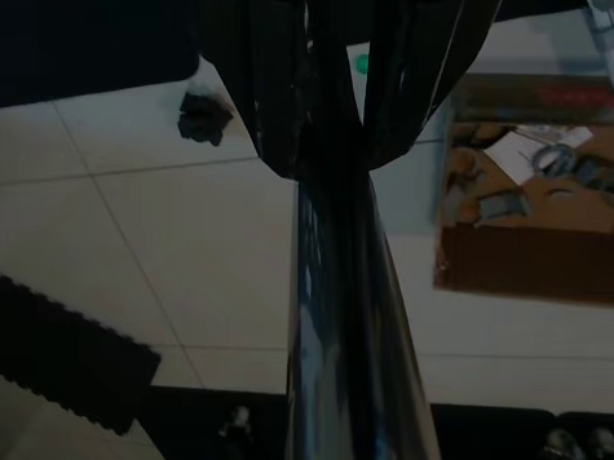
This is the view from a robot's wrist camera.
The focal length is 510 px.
Q: I'd like the distance from the camera to point (5, 97). Tell me briefly.
A: Depth: 85.0 centimetres.
Q: For point (465, 271) and point (160, 306), which is farther from the camera? Tell me briefly.
A: The more distant is point (160, 306).
Q: In terms of depth, which comes first from the camera: point (610, 203) or point (608, 82)? Tell me briefly.
A: That's point (608, 82).
Q: Find the distance between point (608, 82) and point (433, 159). Tell me briefly.
A: Best guess: 23.7 centimetres.
Q: Judging from the image, how far is point (610, 203) from point (465, 271)? Tell me briefly.
A: I get 23.4 centimetres.
